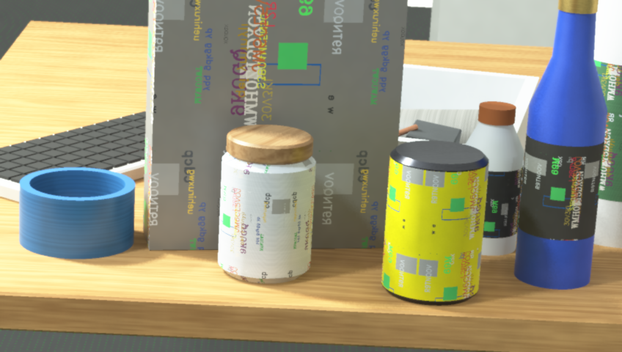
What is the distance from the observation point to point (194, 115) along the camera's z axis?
135.5 centimetres

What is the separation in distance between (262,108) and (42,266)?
8.27 inches

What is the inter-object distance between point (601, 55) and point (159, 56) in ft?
1.196

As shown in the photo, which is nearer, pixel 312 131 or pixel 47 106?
pixel 312 131

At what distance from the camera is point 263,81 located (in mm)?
1357

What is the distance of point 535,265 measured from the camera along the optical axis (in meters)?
1.343

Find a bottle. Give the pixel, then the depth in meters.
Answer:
(563, 158), 1.314 meters

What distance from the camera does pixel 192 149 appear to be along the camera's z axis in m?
1.362

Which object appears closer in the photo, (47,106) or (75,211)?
(75,211)

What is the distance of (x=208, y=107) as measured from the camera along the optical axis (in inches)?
53.34

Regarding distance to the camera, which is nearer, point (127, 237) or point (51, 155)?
point (127, 237)

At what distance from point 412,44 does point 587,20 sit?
0.919 metres

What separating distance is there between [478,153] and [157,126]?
0.252m

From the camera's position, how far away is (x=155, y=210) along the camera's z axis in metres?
1.371

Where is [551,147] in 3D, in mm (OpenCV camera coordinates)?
(182, -22, 1315)

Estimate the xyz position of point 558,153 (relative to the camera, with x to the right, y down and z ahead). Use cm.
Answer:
(18.8, -1.7, 131.4)

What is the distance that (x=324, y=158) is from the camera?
4.543 ft

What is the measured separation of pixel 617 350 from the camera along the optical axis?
4.226 feet
